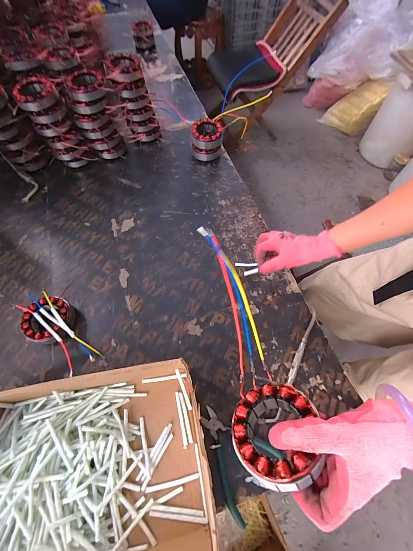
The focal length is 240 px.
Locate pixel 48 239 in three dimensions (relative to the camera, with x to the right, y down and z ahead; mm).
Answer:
(-382, -87, 572)

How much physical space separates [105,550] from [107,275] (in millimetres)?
436

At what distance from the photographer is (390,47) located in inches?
50.37

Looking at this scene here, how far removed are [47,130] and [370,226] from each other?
2.350ft

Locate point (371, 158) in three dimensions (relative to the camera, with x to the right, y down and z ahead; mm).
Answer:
(1016, -716, 1455)

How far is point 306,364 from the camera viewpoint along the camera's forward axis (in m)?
0.444

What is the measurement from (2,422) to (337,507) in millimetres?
457

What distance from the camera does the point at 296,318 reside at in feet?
1.589

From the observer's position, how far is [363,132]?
1.507m

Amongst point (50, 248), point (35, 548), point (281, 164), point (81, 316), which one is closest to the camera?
point (35, 548)

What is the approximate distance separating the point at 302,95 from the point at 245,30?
0.536 m

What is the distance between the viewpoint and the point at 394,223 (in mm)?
356

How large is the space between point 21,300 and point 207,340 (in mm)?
404

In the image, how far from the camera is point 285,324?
18.81 inches

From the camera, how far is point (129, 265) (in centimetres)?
54.2

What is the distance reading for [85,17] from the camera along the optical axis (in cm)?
70.2

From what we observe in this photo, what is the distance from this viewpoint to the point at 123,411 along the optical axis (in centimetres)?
40.2

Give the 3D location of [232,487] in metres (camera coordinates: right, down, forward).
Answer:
(0.039, 0.322, 0.360)

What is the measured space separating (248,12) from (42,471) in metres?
2.154

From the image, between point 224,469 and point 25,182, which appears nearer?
point 224,469

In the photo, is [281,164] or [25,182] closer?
[25,182]

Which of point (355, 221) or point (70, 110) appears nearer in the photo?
point (355, 221)

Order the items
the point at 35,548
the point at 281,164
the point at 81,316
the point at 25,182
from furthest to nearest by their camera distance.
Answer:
the point at 281,164 → the point at 25,182 → the point at 81,316 → the point at 35,548
